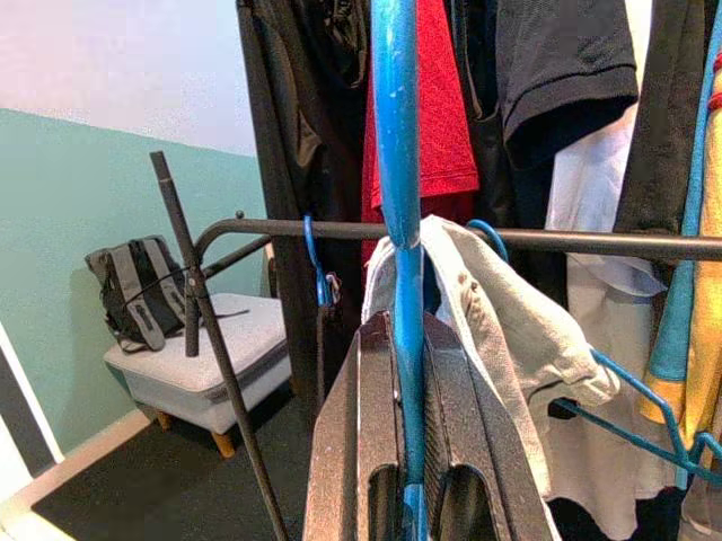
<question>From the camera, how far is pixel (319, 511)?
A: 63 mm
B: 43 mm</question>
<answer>A</answer>
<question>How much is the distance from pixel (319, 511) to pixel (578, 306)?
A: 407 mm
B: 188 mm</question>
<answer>A</answer>
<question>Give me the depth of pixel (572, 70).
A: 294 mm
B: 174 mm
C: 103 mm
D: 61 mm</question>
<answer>A</answer>
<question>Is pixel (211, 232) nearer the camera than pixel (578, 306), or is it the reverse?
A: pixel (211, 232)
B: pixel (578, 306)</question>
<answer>B</answer>
